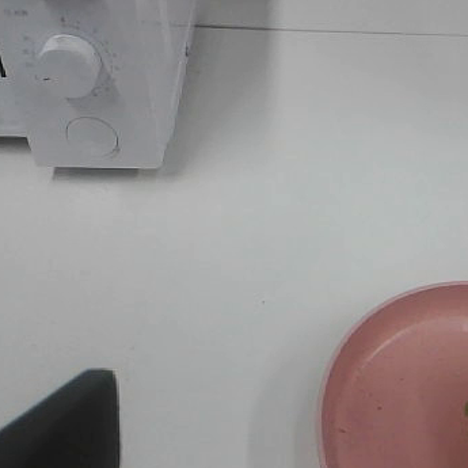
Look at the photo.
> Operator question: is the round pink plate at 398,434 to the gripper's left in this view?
No
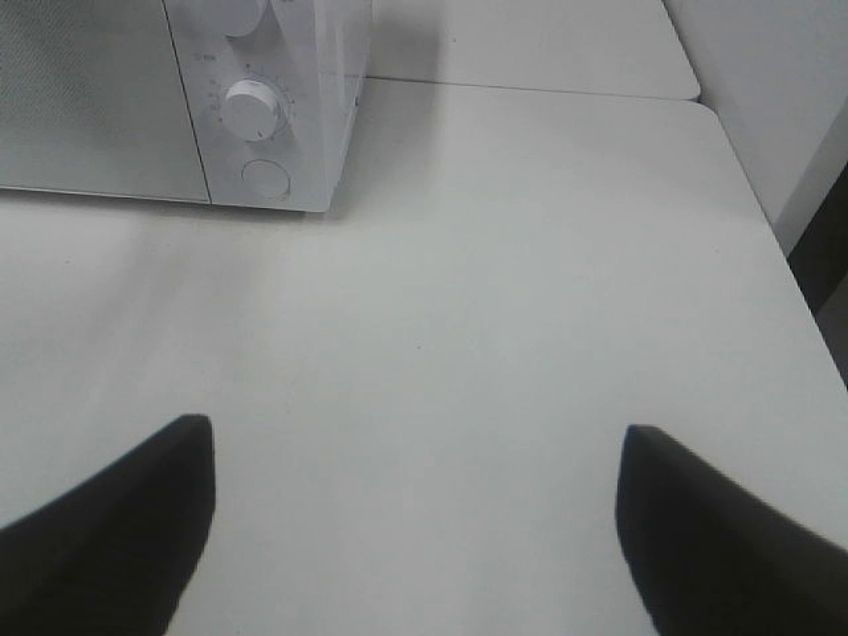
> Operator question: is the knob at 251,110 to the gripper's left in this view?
Yes
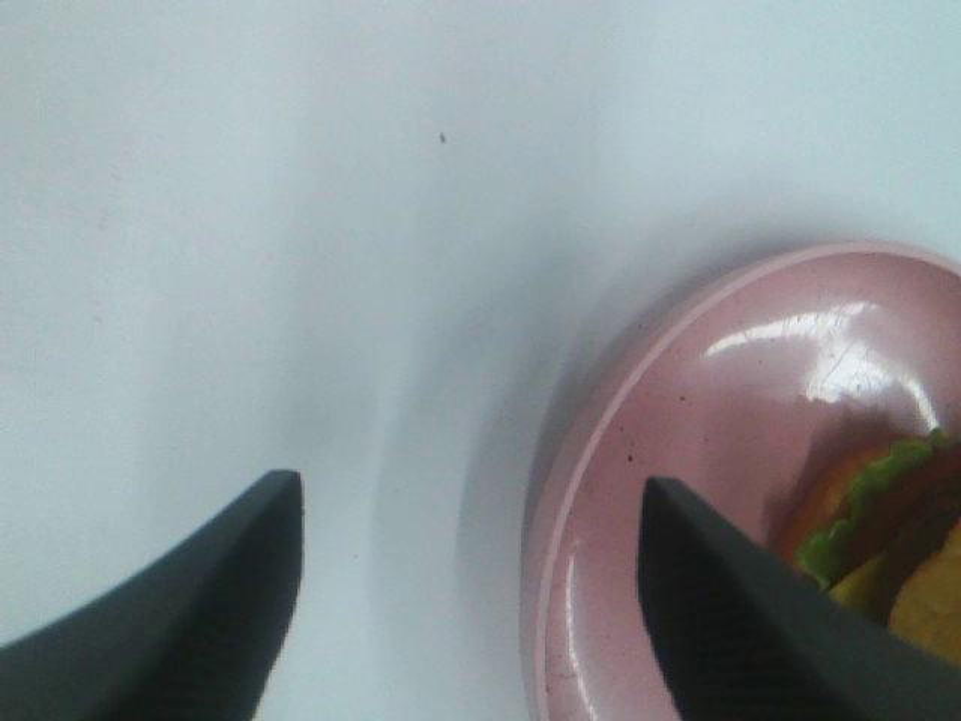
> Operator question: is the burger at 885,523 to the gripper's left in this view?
No
